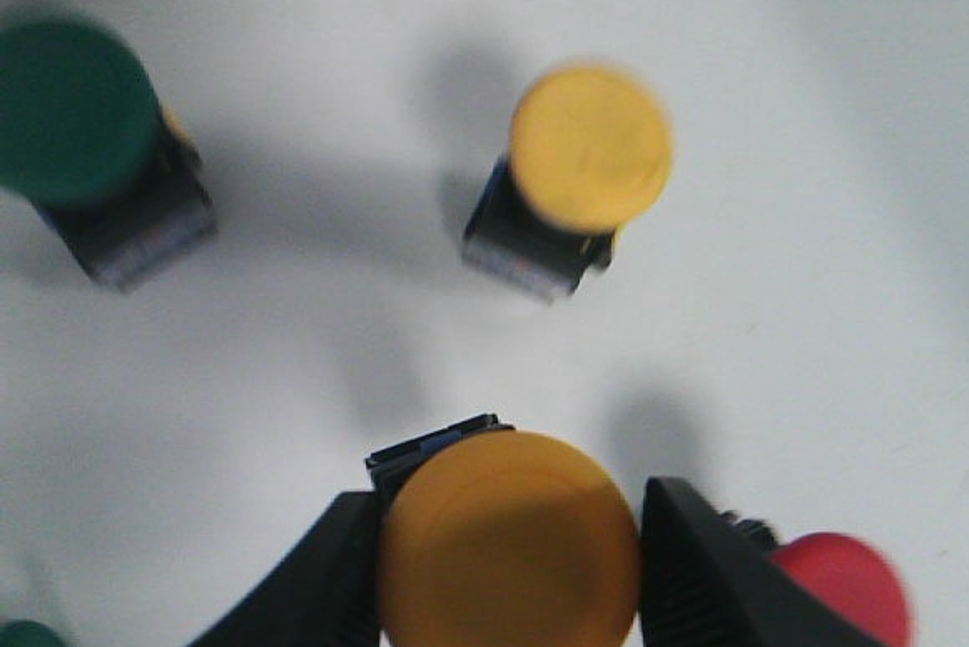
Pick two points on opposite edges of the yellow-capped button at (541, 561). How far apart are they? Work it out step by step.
Physical size ≈ 3.5 cm
Edge pixels: (377, 573), (637, 555)
Size in pixels = √((637 − 377)² + (573 − 555)²) = 261 px
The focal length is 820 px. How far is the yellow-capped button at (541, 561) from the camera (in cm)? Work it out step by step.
Distance from the camera = focal length × physical size / size in pixels = 820 × 3.5 / 261 = 11.0 cm
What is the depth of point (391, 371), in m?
0.256
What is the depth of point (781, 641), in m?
0.077
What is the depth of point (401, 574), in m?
0.105
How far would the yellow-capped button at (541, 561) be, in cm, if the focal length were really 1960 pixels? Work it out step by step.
Distance from the camera = focal length × physical size / size in pixels = 1960 × 3.5 / 261 = 26.3 cm
